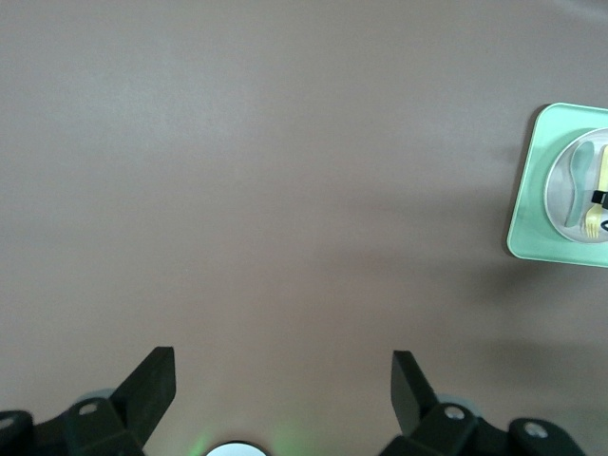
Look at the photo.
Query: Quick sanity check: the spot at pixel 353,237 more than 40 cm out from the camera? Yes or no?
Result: yes
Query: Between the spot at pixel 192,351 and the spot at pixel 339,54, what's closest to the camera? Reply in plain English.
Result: Pretty sure it's the spot at pixel 339,54.
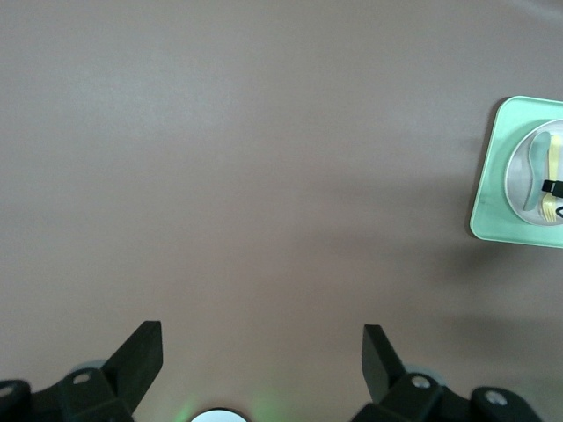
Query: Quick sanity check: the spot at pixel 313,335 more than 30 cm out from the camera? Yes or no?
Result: yes
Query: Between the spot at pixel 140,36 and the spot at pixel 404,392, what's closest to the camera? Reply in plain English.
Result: Pretty sure it's the spot at pixel 404,392.
